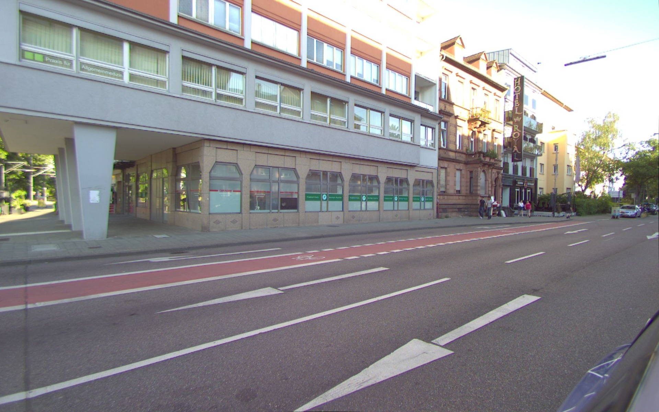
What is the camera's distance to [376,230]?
17.7 m

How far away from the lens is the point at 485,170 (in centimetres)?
3165

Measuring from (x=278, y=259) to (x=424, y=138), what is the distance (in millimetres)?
20451

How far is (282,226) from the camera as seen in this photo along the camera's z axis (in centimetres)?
1758

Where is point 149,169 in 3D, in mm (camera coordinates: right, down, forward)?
(-10852, -1939, 20999)

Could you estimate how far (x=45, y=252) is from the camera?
9.62 m

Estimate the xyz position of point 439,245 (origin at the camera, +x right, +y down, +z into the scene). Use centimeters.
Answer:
(404, 146, 1199)

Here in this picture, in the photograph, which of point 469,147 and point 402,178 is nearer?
point 402,178

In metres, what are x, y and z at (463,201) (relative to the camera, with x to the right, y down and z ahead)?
(12.42, -0.03, 30.48)

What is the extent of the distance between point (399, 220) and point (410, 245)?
38.3 ft

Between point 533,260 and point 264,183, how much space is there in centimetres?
1214

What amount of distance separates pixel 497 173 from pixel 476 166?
20.0 feet

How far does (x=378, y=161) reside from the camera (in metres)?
22.7

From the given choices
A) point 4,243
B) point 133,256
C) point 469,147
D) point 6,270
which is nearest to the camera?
point 6,270

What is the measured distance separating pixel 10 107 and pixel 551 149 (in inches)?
2126

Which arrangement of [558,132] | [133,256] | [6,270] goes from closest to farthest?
[6,270] < [133,256] < [558,132]

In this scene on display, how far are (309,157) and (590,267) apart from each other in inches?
533

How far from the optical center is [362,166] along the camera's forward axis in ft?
71.4

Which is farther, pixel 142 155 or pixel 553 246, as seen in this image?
pixel 142 155

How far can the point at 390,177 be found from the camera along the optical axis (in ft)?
80.7

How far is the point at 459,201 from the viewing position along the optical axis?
2994 cm

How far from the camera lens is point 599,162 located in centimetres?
4559

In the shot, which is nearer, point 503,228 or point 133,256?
point 133,256
